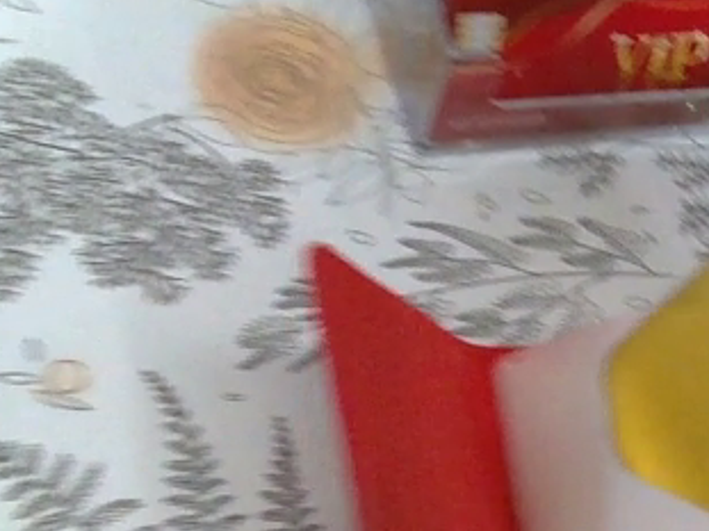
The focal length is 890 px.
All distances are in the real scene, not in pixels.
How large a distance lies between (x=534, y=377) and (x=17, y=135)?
0.414ft

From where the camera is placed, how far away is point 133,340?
7.32 inches

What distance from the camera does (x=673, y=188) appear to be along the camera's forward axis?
23.6cm

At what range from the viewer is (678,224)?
23.1 centimetres

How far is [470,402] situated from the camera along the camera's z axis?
179 mm

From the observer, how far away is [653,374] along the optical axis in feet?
0.32

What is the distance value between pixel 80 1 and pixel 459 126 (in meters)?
0.10

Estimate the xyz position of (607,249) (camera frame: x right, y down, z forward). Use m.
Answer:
(0.064, -0.004, 0.222)

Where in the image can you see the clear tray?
(404, 26)

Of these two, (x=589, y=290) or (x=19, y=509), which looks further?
(x=589, y=290)

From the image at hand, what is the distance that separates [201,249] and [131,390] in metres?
0.04

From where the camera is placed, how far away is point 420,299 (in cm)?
20.5

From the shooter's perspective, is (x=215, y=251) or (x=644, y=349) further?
(x=215, y=251)

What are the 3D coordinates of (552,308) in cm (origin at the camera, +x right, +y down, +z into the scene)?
(4.7, 1.1, 21.1)

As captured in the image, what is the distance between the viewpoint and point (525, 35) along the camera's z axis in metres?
0.21

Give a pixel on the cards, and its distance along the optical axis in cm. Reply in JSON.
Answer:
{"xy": [614, 14], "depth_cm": 21.7}

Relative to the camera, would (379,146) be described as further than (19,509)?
Yes

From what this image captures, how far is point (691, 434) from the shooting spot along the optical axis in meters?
0.09
